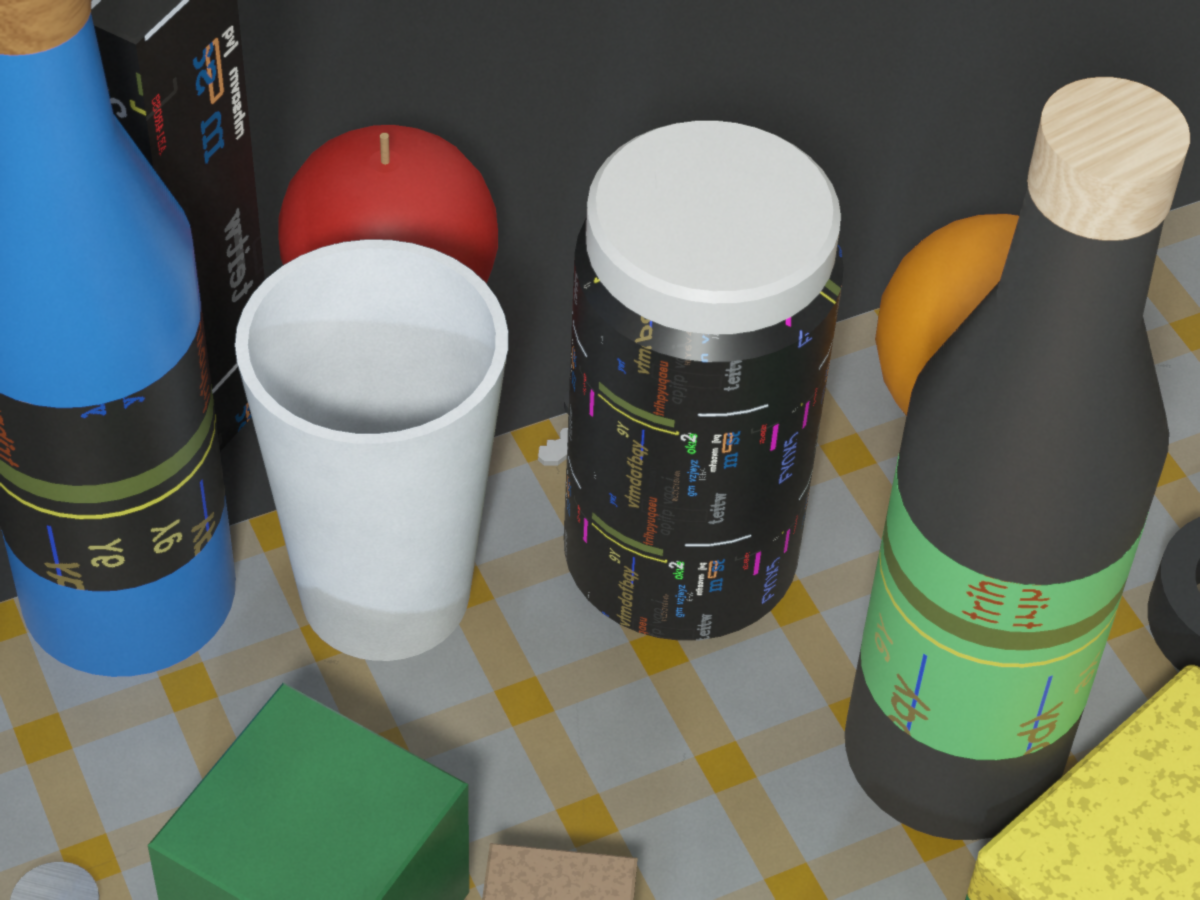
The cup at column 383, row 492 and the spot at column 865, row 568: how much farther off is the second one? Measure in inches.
Around 3.8 in, I think.
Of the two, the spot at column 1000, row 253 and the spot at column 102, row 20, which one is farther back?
My answer is the spot at column 1000, row 253.
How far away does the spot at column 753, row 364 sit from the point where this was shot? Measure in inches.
It's roughly 24.6 in from the lens.
